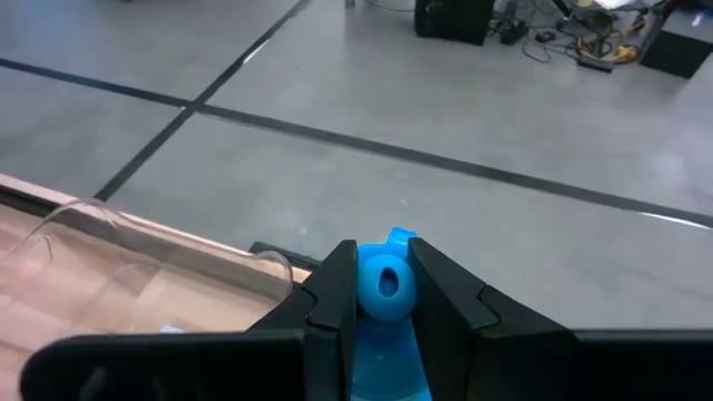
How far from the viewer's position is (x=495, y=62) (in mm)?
2277

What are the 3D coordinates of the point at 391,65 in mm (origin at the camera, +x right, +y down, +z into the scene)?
(231, -828, 2271)

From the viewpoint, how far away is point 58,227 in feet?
1.515

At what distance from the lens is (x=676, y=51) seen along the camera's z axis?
2.103 meters

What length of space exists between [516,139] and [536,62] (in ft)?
2.552

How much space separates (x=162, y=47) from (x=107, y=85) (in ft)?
1.539

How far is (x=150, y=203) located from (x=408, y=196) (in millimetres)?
1135

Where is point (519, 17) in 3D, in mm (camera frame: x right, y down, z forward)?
(1145, -1248, 2492)

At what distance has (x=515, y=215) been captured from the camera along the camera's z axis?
1.542 metres

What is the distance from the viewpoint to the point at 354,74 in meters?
2.213

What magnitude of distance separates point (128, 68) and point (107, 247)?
230.7cm

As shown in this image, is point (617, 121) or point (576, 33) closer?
point (617, 121)

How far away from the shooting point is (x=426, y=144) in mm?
1818

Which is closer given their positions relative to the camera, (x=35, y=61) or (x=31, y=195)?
(x=31, y=195)

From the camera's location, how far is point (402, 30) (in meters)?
2.538

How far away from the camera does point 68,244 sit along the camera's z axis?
0.446 metres

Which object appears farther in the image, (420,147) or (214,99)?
(214,99)

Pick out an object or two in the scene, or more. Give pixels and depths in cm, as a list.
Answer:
- blue bottle [387, 292]: 9.2 cm
